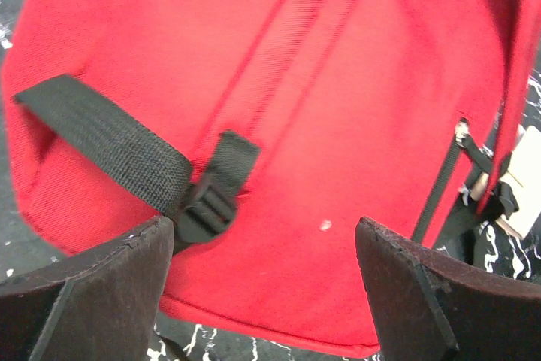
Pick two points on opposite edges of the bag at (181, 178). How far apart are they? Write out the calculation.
Real size ~ 31.3 cm
Endpoints: (12, 178), (465, 178)
Apparent size = 465 - 12 = 453 px
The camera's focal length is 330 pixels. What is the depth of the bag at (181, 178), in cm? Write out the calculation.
Distance = focal length * real size / apparent size = 330 * 31.3 / 453 = 22.8 cm
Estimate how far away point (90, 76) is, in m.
0.187
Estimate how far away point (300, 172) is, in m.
0.216
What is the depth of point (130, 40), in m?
0.190
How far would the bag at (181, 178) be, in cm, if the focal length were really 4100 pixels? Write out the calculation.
Distance = focal length * real size / apparent size = 4100 * 31.3 / 453 = 283.3 cm
